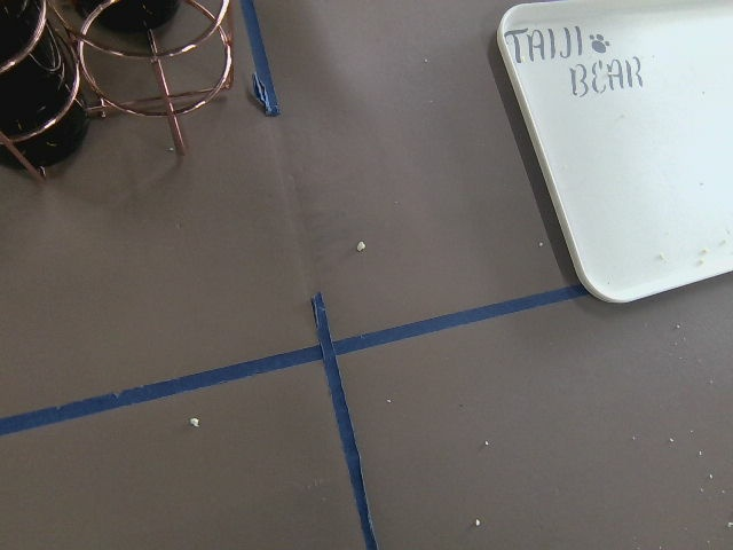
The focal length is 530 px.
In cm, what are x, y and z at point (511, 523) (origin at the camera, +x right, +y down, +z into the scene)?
(10.0, 17.1, 37.1)

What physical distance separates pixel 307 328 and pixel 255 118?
0.157m

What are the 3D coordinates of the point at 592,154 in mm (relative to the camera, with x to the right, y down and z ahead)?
(191, -105, 452)

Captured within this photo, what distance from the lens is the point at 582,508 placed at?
38.6cm

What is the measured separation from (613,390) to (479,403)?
113 mm

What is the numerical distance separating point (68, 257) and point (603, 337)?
0.388m

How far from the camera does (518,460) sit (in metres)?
0.381

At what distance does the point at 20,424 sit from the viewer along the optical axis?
0.312m

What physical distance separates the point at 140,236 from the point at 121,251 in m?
0.015

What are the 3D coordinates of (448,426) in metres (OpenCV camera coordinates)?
(0.057, 0.104, 0.374)

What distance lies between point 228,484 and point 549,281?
0.902 ft

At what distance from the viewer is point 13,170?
0.340m

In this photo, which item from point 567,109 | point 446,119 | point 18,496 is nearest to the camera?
point 18,496

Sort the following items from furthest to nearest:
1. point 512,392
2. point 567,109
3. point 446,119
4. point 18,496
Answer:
point 567,109
point 446,119
point 512,392
point 18,496

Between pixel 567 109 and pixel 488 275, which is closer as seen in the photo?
pixel 488 275

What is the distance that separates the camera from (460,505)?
0.365m

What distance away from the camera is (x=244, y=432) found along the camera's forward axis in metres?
0.341

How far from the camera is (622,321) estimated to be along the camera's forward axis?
1.399ft

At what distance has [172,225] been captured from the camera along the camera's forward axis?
35.6 centimetres

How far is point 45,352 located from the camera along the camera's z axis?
32.3 centimetres

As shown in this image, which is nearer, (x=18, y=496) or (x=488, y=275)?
(x=18, y=496)

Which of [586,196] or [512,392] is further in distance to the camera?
[586,196]

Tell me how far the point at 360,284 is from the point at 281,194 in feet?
0.280
